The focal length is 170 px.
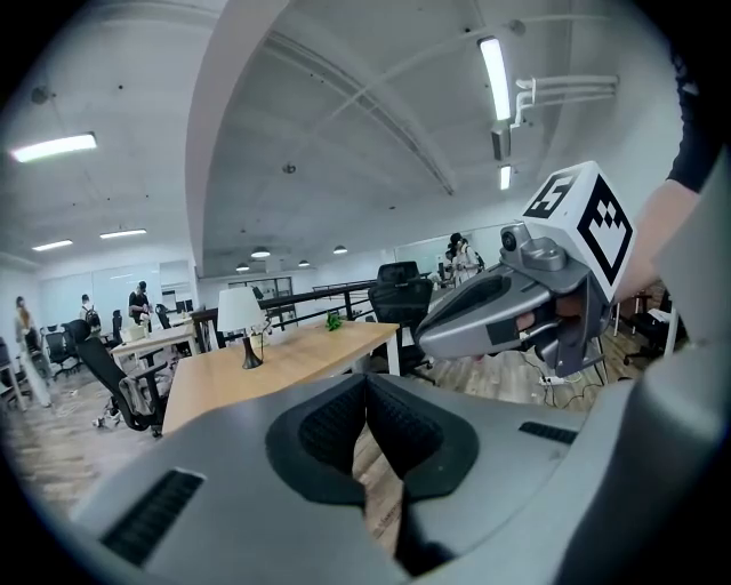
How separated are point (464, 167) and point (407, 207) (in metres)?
2.555

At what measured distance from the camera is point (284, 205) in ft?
14.844

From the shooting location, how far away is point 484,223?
4615 millimetres

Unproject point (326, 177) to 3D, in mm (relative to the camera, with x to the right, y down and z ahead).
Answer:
(-953, -2761, 3740)

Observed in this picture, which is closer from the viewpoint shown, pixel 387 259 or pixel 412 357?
pixel 412 357

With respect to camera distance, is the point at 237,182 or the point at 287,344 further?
the point at 237,182

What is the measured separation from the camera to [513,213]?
401.7cm

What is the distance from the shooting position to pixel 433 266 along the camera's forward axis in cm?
586.3

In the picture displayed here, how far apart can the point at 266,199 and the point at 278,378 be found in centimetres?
494.0

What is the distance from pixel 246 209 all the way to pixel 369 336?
5.291m

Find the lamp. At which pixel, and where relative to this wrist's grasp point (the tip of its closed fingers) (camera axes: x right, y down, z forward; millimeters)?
(242,322), offset (-519, 80, 522)

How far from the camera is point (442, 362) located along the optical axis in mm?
1938

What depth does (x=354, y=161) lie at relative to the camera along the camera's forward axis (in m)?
3.333

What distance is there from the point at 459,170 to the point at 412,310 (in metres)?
4.609

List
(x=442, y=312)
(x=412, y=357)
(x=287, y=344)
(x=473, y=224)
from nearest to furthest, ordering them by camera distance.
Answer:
1. (x=442, y=312)
2. (x=287, y=344)
3. (x=412, y=357)
4. (x=473, y=224)

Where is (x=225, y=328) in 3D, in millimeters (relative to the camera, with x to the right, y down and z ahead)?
(-582, 157, 603)

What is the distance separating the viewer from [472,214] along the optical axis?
4.790m

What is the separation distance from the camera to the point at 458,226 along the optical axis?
16.766ft
